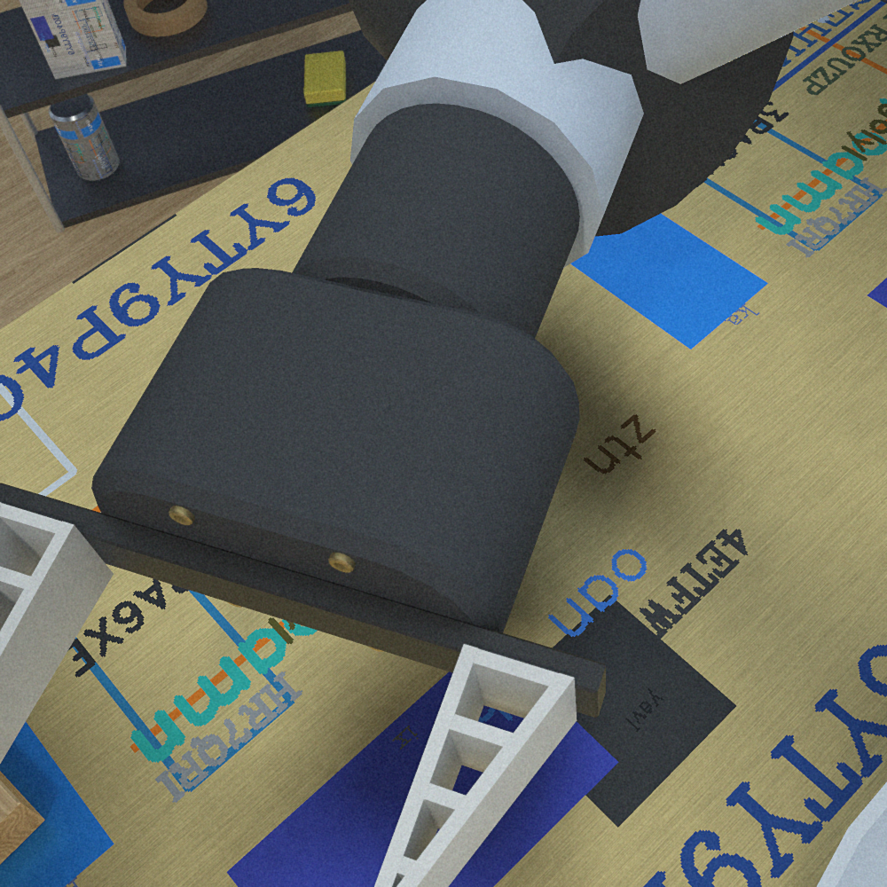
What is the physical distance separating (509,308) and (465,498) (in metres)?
0.053

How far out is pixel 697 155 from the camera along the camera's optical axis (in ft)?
1.044

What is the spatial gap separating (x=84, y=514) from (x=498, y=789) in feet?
0.338

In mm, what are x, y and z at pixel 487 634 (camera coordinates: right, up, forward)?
(8, -35, 211)

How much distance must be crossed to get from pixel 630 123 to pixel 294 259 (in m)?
0.174

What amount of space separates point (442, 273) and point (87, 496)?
189 mm

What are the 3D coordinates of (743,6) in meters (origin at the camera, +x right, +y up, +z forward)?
(0.067, 0.098, 0.255)

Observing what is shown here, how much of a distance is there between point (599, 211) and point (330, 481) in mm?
107

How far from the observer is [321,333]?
0.231 meters

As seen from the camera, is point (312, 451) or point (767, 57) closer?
point (312, 451)

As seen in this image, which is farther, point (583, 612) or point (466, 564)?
point (583, 612)

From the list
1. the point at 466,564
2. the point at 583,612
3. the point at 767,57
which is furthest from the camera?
the point at 583,612

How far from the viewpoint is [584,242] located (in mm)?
286

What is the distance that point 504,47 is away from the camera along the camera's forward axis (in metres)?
0.261

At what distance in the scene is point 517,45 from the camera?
26.1 centimetres

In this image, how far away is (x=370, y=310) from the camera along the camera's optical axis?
233 millimetres

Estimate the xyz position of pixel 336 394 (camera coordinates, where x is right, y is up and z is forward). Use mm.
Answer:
(-21, 10, 222)

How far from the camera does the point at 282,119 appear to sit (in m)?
1.760

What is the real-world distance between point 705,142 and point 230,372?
0.527 ft

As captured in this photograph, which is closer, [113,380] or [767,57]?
[767,57]

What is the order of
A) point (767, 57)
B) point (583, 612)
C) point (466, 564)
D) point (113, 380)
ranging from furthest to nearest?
1. point (113, 380)
2. point (583, 612)
3. point (767, 57)
4. point (466, 564)

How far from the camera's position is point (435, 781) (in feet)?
0.649

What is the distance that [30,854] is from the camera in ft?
1.022
